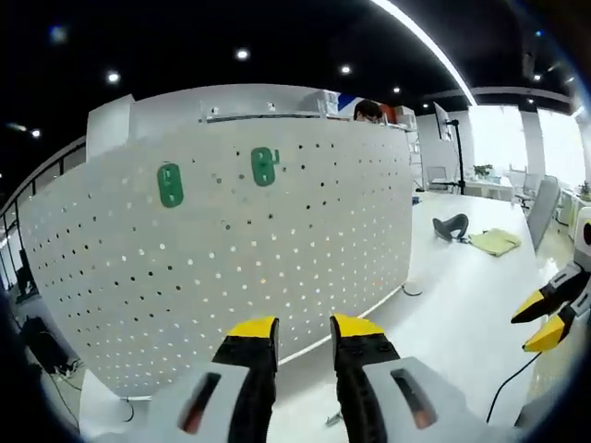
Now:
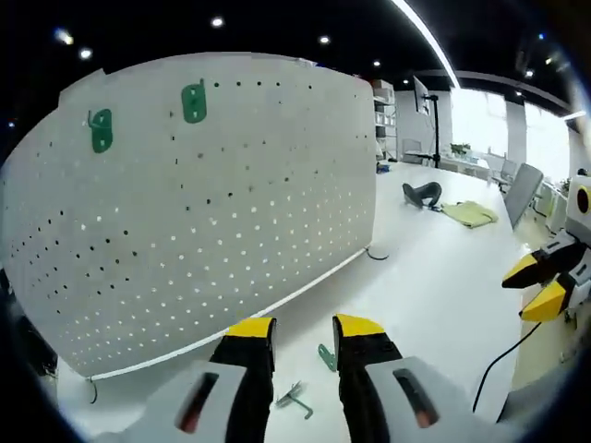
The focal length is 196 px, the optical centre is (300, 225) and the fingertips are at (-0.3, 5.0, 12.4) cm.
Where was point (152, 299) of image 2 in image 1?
[192, 329]
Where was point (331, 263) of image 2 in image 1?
[364, 298]
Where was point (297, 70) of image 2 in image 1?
[347, 129]
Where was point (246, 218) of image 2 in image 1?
[288, 258]
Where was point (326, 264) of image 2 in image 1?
[360, 299]
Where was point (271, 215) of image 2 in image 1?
[311, 255]
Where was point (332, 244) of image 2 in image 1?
[367, 280]
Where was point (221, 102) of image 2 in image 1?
[285, 164]
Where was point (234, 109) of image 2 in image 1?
[297, 171]
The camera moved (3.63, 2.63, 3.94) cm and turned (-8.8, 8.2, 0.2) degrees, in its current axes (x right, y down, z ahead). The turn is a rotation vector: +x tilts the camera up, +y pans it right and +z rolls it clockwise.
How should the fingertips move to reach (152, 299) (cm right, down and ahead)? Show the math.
Same point in image 1: (192, 329)
Lens distortion: too large to triangulate
Depth ≈ 17.4 cm
Right of the camera ≈ -17.9 cm
Down from the camera ≈ 8.9 cm
Offset = (right, down, depth) − fingertips = (-17.9, 8.9, 17.4) − (-0.3, 5.0, 12.4) = (-17.6, 3.9, 5.0) cm
Between the fingers? no
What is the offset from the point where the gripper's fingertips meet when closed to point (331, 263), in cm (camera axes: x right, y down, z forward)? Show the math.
Same point in image 1: (364, 298)
Lens distortion: small
With the camera's turn undone = (364, 298) rotated by (8.8, -8.2, -0.2) degrees = (332, 263)
Parallax in x = 332 − 331 = 1 px, too small to triangulate
Depth ≈ 36.6 cm
Right of the camera = (x − centre x) × depth ÷ focal length = (331 − 300) × 36.6 ÷ 196 = 5.8 cm
Down from the camera = (y − centre y) × depth ÷ focal length = (263 − 225) × 36.6 ÷ 196 = 7.1 cm
Offset = (right, down, depth) − fingertips = (5.8, 7.1, 36.6) − (-0.3, 5.0, 12.4) = (6.1, 2.1, 24.2) cm
Between the fingers? no
